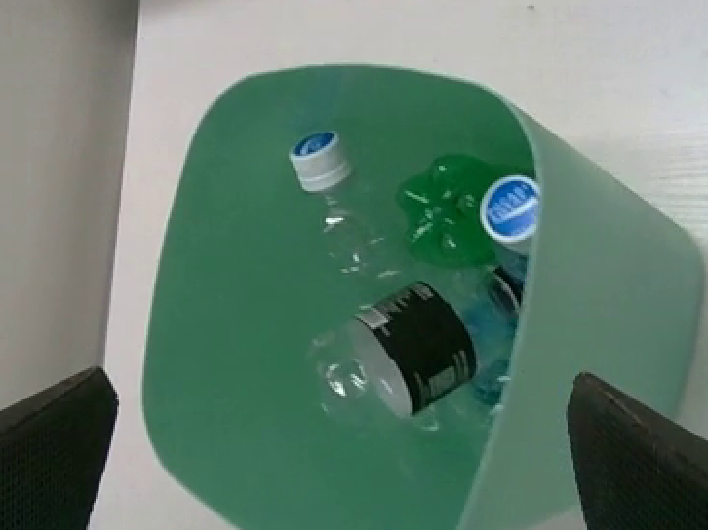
the green bottle camera depth:
39.8cm.
the point at (x=350, y=476) depth from viewpoint:
44.8cm.
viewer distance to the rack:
Not in frame.
